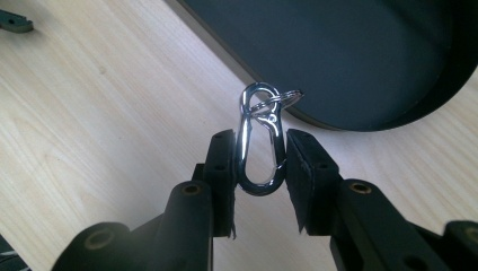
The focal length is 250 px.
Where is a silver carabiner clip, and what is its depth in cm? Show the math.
Position in the image: (280, 101)
Endpoints: (250, 194), (273, 87)
Size in the image = √((273 - 250)² + (194 - 87)²) = 109 px
Real size ≈ 4.8 cm
Distance from the camera = focal length × real size / size in the image = 250 × 4.8 / 109 = 11.0 cm
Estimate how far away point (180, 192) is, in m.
0.070
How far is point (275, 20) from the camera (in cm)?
18.7
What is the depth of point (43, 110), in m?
0.198
